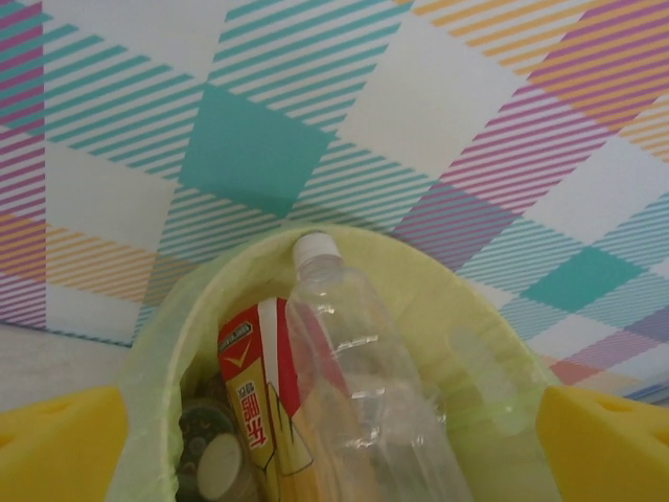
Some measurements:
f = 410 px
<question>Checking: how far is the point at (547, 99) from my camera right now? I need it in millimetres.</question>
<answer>roughly 261mm</answer>
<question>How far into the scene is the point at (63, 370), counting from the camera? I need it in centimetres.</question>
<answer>roughly 42.0cm</answer>
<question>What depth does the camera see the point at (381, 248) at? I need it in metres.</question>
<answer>roughly 0.308m</answer>
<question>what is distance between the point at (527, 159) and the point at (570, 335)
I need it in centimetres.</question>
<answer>roughly 30.5cm</answer>
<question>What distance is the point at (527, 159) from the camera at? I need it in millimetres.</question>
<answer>roughly 296mm</answer>
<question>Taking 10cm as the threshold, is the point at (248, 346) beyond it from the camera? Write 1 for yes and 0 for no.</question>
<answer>1</answer>
